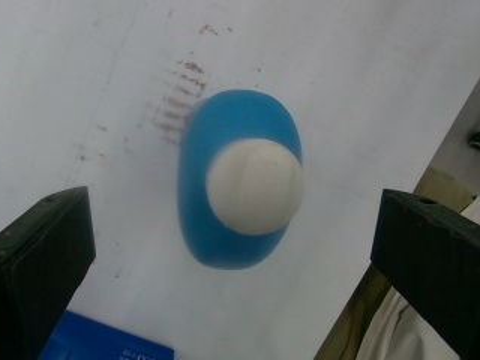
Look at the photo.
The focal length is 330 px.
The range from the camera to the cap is 100mm.
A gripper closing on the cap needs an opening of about 31mm.
